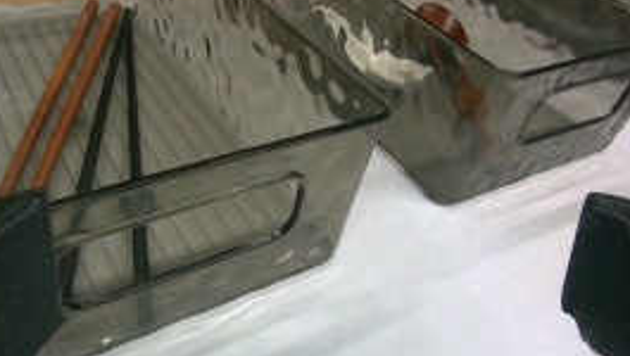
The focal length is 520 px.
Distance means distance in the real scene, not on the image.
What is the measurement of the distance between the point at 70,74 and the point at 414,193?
8.12 inches

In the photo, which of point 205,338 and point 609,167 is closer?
point 205,338

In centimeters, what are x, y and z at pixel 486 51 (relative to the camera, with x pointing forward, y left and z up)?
(40.3, -12.6, 9.5)

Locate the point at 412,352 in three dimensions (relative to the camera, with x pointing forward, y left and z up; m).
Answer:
(0.201, -0.037, -0.067)

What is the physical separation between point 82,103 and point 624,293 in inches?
10.41

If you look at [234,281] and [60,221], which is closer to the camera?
[60,221]

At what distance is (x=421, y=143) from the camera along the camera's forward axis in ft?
0.88

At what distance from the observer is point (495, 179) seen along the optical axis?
27.8 cm

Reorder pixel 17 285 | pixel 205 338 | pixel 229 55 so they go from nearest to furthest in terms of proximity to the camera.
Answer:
pixel 17 285
pixel 205 338
pixel 229 55

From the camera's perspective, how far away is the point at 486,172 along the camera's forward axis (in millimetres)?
266

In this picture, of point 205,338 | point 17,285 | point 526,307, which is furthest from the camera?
point 526,307

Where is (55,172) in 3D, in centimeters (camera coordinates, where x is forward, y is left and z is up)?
(23.1, 12.2, 0.3)

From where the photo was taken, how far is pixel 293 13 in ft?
1.09

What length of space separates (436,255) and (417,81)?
0.276 feet

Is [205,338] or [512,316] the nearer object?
[205,338]

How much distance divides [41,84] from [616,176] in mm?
338

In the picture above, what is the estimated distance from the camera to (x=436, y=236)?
0.25 metres

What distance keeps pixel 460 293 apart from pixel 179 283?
0.12 m

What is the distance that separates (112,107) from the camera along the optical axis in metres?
0.27

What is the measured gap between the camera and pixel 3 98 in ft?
0.86

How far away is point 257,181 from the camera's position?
0.16 m

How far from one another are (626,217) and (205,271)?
5.14 inches

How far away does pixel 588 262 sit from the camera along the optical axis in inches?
3.31
